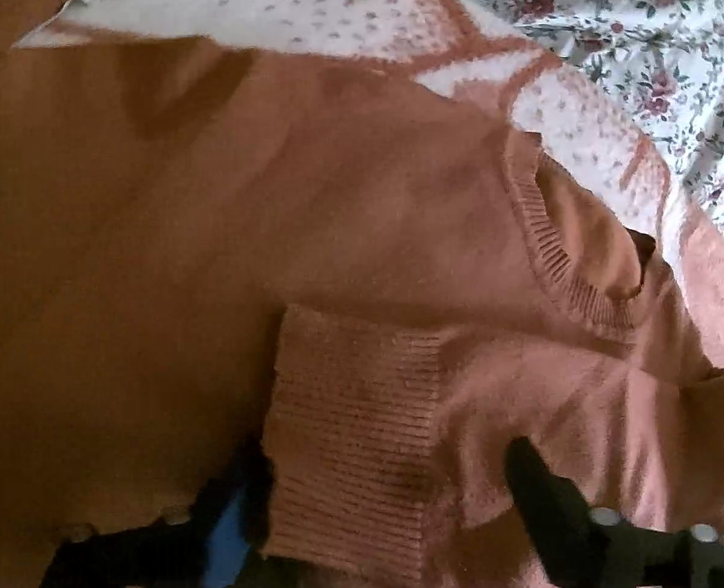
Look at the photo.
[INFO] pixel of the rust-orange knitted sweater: 171,250
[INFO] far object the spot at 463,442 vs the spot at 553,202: the spot at 553,202
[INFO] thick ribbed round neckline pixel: 547,238
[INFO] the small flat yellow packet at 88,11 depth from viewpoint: not visible
